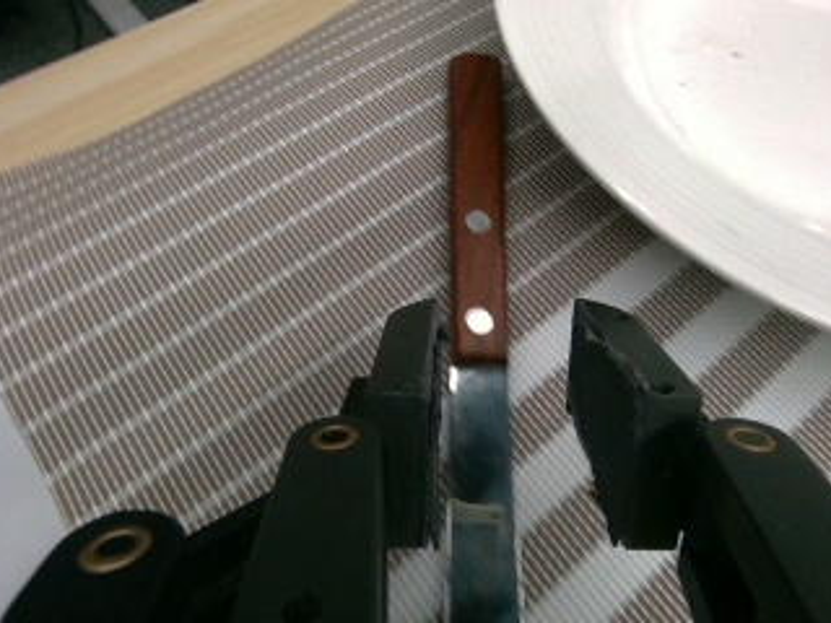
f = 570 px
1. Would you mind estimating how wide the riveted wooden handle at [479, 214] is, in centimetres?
1.3
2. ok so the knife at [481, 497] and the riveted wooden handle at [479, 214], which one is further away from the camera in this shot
riveted wooden handle
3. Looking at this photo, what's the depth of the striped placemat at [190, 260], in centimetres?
14.3
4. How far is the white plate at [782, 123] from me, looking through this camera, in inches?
6.4
